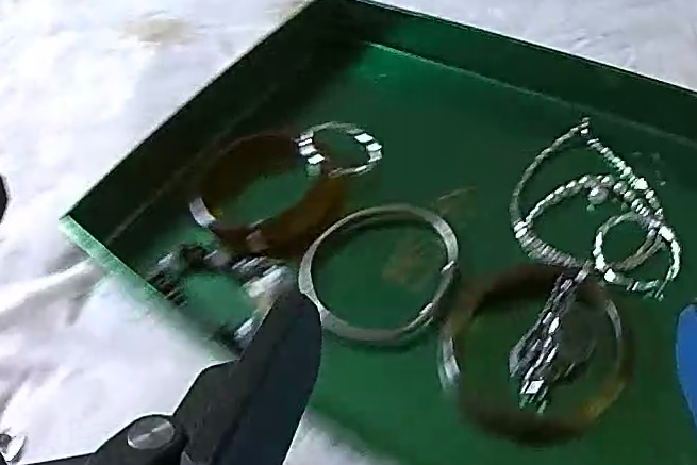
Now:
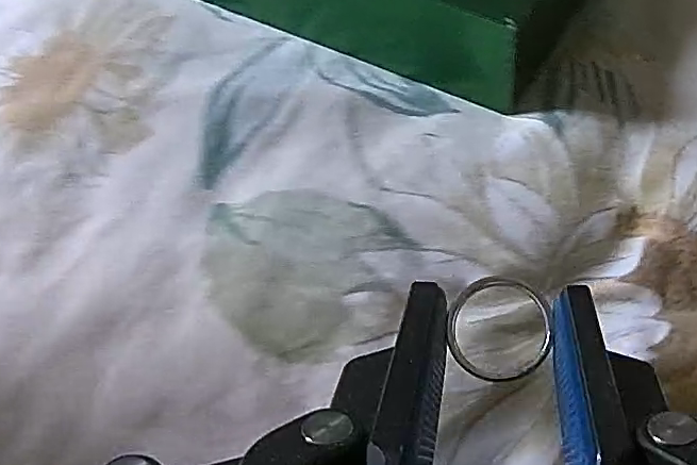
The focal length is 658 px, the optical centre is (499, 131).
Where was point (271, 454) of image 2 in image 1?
on the gripper
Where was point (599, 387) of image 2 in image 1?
on the gripper
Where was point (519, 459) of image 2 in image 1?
out of view
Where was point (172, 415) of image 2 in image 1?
out of view
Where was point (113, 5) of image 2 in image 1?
hidden
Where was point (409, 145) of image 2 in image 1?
out of view
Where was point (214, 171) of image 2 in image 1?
out of view
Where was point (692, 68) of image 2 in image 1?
out of view
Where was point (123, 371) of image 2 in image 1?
out of view
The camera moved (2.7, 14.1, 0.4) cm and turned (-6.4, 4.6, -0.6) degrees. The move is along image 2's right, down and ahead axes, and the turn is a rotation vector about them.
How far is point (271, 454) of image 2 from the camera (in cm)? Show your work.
Same point in image 1: it moves with the camera, so can't triangulate
Depth by eye ~ 6.6 cm
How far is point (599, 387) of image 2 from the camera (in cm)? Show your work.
Same point in image 1: it moves with the camera, so can't triangulate
Depth by eye ~ 8.5 cm
